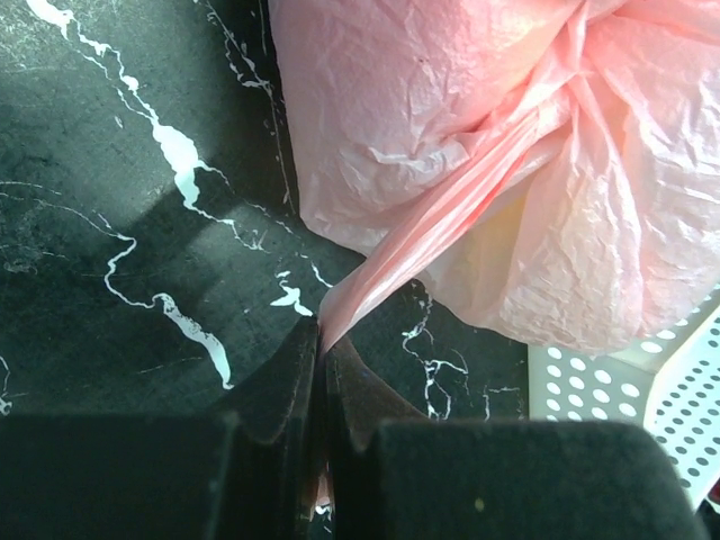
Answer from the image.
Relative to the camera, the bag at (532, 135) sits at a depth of 13.9 cm.
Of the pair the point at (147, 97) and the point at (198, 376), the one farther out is the point at (198, 376).
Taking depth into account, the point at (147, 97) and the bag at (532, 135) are 11.4 cm apart.
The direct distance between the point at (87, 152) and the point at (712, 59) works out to 17.8 cm.
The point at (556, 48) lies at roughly 13.9 cm from the camera.
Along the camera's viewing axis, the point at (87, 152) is 13.8 cm out.
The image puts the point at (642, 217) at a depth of 15.3 cm.
